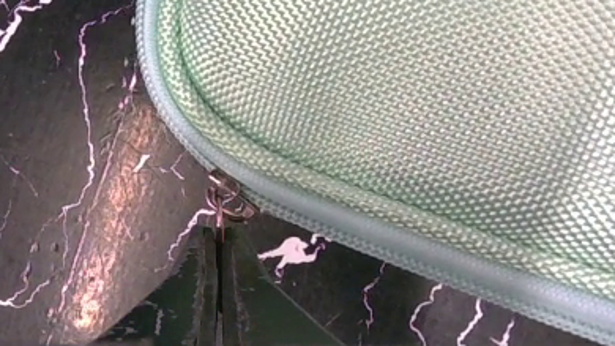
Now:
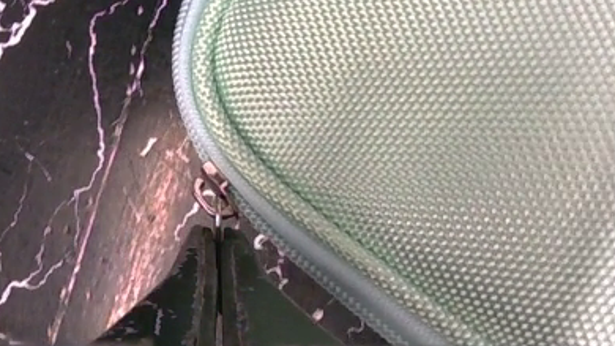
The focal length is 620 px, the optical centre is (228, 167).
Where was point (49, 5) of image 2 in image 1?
[36, 12]
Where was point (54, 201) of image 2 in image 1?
[41, 217]
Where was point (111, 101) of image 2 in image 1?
[101, 115]
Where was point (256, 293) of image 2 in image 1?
on the gripper
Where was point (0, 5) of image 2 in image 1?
out of view
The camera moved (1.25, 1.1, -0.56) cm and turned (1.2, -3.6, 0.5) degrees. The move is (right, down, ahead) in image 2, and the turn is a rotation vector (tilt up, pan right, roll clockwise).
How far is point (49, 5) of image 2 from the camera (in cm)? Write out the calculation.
In image 1: (36, 12)
Lens distortion: small
With the camera's turn undone = (36, 12) rotated by (-1.2, 3.6, -0.5) degrees = (78, 30)
Shift in x = 78 − 49 = 29 px
Pixels from centre = 78 − 228 = -150 px
Depth = (focal length × move right − pixels from centre × move ahead) / shift = (620 × 1.25 − (-150) × (-0.56)) / 29 = (775 − 84) / 29 = 691 / 29 = 23.8 cm
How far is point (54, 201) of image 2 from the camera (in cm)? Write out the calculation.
In image 1: (41, 217)
Lens distortion: small
With the camera's turn undone = (41, 217) rotated by (-1.2, 3.6, -0.5) degrees = (83, 231)
Shift in y = 231 − 201 = 30 px
Pixels from centre = 231 − 167 = 64 px
Depth = (focal length × move down − pixels from centre × move ahead) / shift = (620 × 1.1 − 64 × (-0.56)) / 30 = (682 − (-35.84)) / 30 = 717.84 / 30 = 23.9 cm
